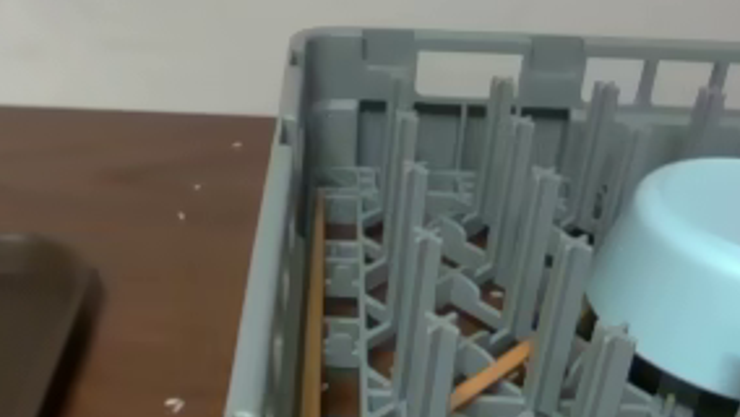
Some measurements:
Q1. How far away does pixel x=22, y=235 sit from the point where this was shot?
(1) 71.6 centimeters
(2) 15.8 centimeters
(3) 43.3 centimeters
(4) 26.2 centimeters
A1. 3

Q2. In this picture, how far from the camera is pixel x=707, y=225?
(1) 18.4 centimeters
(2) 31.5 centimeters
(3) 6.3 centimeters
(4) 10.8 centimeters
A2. 2

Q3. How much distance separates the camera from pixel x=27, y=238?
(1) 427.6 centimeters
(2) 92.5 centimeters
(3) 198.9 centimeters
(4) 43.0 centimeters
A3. 4

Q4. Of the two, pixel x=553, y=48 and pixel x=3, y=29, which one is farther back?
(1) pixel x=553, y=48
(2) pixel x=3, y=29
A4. 2

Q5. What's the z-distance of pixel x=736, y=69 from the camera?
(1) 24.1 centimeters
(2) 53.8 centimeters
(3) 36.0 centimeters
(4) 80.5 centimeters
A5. 2

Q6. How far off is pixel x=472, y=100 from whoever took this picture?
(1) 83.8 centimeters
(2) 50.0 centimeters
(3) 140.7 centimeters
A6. 2

